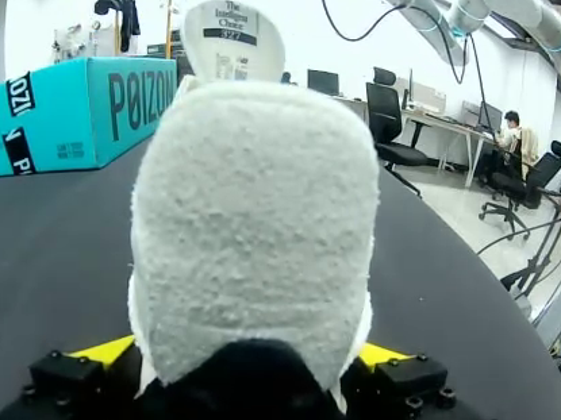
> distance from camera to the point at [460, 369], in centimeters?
12 centimeters.
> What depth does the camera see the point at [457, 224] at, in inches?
80 inches.
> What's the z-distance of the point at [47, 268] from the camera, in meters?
0.15 meters.
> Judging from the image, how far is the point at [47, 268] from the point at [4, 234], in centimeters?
10 centimeters.
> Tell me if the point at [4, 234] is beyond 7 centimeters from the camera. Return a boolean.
True
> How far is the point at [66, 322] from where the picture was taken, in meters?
0.12 meters.
